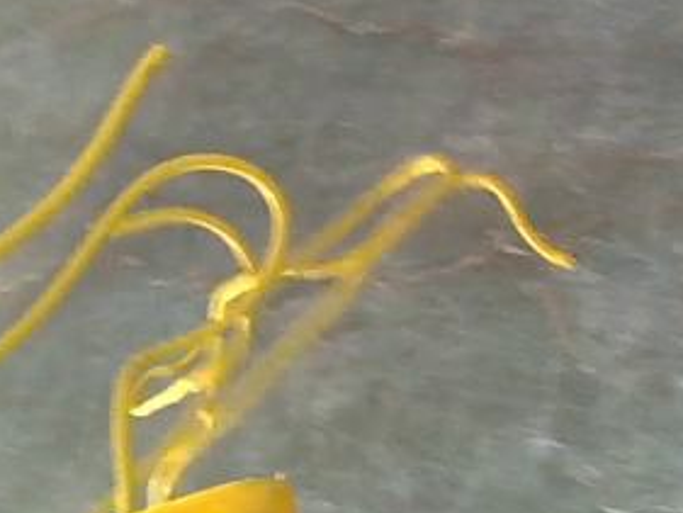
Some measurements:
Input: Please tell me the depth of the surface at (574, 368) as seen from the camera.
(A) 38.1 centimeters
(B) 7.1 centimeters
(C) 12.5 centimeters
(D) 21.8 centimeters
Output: (D)
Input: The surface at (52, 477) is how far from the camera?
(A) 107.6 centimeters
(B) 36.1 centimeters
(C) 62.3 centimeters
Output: (B)
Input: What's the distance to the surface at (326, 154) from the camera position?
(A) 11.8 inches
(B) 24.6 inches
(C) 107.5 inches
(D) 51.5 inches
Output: (A)
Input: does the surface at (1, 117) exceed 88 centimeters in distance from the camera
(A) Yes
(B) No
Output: (B)
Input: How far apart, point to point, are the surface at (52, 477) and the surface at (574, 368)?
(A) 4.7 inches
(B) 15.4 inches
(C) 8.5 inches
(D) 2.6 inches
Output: (C)
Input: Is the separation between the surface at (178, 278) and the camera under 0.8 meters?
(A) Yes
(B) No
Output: (A)
